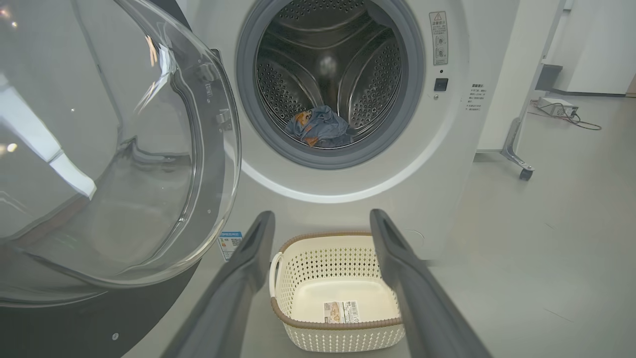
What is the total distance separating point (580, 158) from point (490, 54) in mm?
1267

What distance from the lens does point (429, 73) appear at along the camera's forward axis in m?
0.398

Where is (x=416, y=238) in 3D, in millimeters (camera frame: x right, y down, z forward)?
(230, 156, 570)

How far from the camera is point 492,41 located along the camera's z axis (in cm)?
36.2

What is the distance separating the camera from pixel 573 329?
483 millimetres

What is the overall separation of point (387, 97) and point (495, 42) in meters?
0.179

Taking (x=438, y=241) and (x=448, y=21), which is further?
(x=438, y=241)

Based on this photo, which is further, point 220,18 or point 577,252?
point 577,252

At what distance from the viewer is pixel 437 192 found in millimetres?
504

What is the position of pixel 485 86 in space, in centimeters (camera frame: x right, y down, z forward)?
(27.7, -14.0, 39.6)

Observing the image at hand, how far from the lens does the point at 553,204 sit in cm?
83.7

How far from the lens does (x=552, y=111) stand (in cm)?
162.4

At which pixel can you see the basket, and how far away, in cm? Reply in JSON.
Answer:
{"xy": [318, 258], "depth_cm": 57.1}

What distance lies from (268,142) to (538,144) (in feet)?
4.856

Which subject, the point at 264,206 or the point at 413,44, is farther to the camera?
the point at 264,206

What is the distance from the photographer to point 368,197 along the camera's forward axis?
0.523 m

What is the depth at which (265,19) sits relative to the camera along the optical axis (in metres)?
0.371

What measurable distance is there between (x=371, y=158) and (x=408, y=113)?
0.108m
